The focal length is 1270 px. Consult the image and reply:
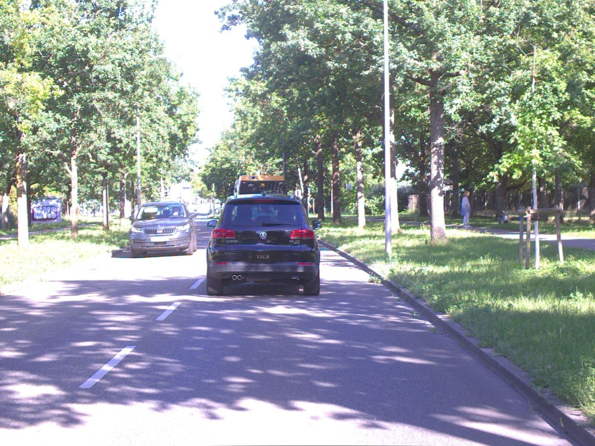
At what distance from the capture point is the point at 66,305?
64.8ft

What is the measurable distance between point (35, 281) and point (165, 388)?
1565 cm

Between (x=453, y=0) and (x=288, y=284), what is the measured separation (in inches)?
699

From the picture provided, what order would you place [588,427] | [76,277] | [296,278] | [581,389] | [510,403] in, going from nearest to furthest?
1. [588,427]
2. [581,389]
3. [510,403]
4. [296,278]
5. [76,277]

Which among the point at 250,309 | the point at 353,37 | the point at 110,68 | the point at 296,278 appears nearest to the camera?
the point at 250,309

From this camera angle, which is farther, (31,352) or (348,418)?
(31,352)

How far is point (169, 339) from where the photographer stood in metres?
14.3

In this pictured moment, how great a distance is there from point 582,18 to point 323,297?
14669 millimetres

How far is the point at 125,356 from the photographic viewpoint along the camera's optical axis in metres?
12.6

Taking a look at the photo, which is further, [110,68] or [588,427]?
[110,68]

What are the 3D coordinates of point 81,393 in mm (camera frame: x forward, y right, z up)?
(10220, -1724, -1357)

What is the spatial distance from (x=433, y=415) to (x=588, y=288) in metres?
10.1

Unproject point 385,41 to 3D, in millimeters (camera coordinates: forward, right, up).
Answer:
(33538, 2307, 4754)

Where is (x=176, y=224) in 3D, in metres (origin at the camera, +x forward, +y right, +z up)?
(38.00, -3.62, -0.04)

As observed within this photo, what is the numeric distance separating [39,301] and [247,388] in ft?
35.4

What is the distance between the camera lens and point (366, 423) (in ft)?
29.1

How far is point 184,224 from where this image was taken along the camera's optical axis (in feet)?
125

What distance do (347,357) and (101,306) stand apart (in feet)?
24.7

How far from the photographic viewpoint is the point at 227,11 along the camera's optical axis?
44955mm

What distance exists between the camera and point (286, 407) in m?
9.62

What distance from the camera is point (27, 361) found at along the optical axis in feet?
40.9

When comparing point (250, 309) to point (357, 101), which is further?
point (357, 101)

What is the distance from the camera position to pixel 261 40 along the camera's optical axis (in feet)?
144
